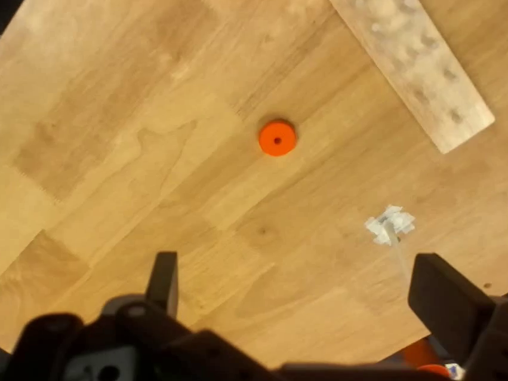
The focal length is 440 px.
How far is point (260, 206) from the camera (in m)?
0.491
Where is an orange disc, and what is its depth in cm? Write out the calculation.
Position in the image: (277, 138)
Endpoints: (259, 138), (296, 138)
Span in the image = 296 - 259 = 37 px
Physical span: about 3.7 cm
Distance from the camera = focal length * physical span / span in the image = 440 * 3.7 / 37 = 44.0 cm
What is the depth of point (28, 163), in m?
0.485
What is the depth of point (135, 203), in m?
0.501
